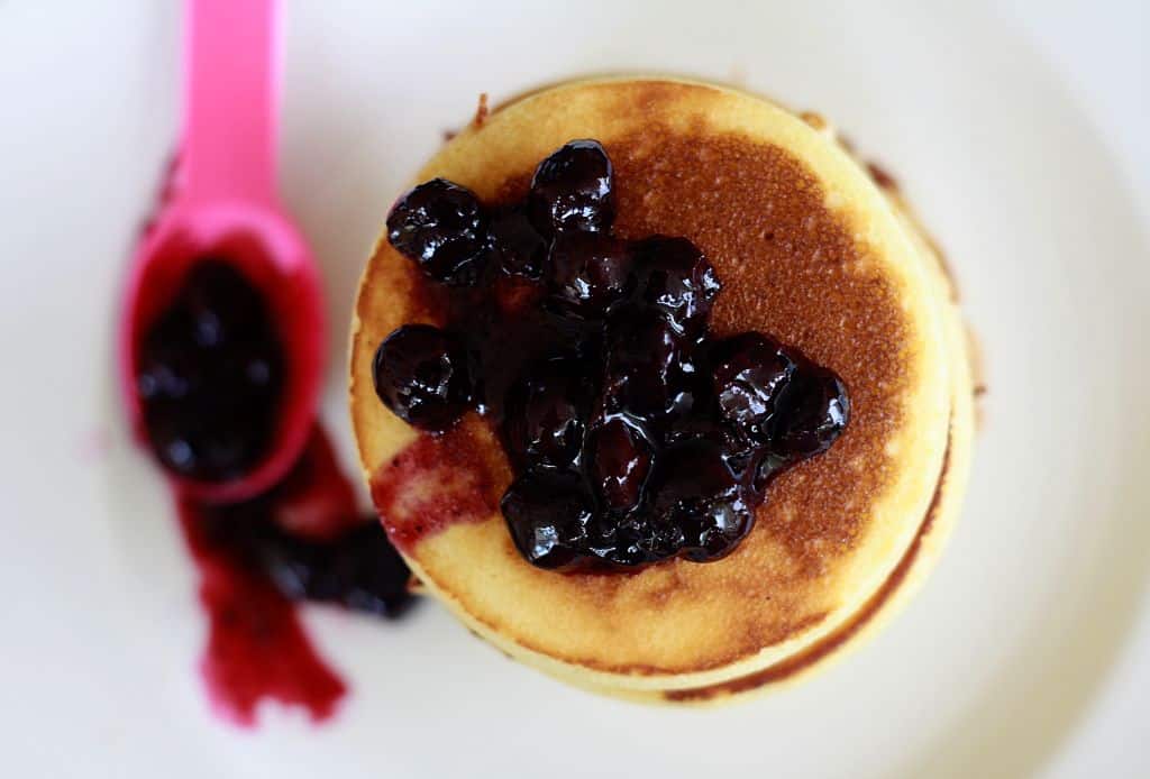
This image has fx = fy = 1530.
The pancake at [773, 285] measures 0.086 m across.
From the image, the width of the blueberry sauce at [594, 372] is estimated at 0.061 m.
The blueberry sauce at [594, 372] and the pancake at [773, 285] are 0.031 m apart.
